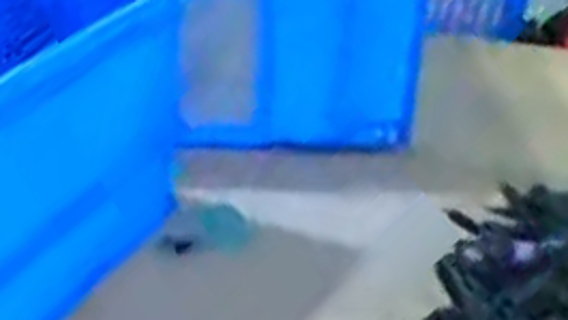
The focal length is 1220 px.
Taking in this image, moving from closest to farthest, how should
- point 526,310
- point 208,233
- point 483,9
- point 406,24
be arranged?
point 526,310
point 208,233
point 406,24
point 483,9

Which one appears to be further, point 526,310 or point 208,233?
point 208,233

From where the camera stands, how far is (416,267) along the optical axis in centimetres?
102.4

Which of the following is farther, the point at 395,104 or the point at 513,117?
the point at 513,117

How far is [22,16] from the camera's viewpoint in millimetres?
1026

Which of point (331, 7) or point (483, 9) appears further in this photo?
point (483, 9)

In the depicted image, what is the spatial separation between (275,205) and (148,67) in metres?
0.21

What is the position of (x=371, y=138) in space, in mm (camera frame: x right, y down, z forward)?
(81, -20, 1153)

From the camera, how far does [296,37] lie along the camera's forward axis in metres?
1.11

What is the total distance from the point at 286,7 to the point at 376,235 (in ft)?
0.71

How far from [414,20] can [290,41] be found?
0.381 feet

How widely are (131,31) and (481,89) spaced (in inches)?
19.12

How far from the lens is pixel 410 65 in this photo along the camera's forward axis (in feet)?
3.76

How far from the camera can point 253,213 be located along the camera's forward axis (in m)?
1.16

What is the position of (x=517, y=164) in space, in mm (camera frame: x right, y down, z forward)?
(238, 4, 1283)

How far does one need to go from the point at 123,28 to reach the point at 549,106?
51.2 cm

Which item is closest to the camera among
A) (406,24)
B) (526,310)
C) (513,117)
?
(526,310)

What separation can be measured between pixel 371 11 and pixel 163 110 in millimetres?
209

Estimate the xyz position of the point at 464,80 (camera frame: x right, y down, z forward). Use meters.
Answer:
(0.191, -0.085, 1.323)

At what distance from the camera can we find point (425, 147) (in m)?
1.37

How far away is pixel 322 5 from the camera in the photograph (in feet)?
3.61

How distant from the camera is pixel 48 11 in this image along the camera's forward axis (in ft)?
3.34

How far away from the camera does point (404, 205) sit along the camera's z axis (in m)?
1.08
